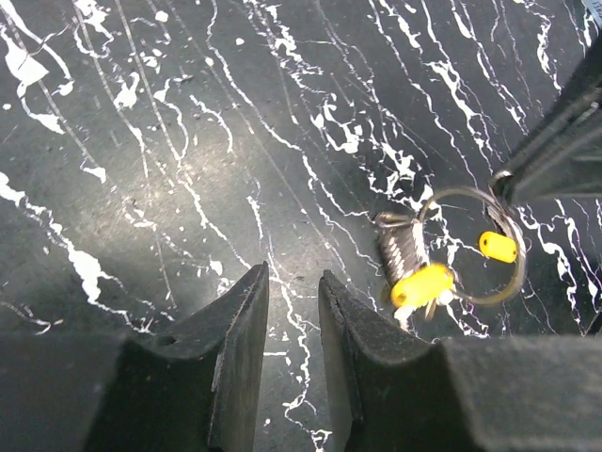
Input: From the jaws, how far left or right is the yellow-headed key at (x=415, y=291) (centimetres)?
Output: right 8.9
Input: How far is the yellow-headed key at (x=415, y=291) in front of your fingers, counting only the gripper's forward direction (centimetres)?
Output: 5.7
